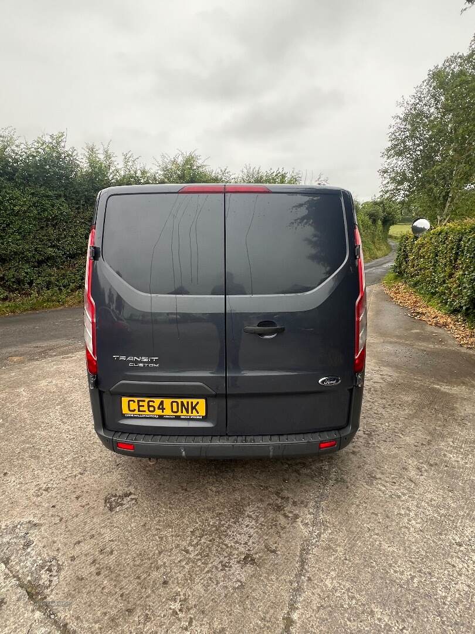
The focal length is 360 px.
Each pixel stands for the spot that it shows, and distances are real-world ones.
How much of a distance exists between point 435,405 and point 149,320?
3.56 m

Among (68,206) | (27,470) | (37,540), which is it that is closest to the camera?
(37,540)

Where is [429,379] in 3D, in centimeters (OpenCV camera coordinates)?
(263, 85, 491)

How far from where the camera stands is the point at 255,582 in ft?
6.07

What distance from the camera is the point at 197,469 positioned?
111 inches

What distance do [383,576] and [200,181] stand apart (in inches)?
549

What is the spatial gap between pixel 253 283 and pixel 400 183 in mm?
26937

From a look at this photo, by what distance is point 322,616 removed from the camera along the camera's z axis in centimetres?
168

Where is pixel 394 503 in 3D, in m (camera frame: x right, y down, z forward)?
(1.08, 1.28, 2.46)

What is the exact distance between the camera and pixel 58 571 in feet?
6.25

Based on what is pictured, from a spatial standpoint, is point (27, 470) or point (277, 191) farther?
point (27, 470)

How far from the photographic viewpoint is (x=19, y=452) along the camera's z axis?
306 cm

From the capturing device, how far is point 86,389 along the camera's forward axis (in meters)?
4.35

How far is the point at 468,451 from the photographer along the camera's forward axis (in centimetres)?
315

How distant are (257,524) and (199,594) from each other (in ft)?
1.87

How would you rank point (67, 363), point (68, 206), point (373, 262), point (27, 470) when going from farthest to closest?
point (373, 262) → point (68, 206) → point (67, 363) → point (27, 470)

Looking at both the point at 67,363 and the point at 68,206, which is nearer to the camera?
the point at 67,363

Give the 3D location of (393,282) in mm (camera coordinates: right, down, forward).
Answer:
(6545, -1437, 15047)

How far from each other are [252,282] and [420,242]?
1164cm

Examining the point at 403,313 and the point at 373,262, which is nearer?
the point at 403,313

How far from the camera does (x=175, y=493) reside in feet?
8.33

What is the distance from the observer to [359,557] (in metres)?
2.00

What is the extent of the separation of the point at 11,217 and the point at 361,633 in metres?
9.58
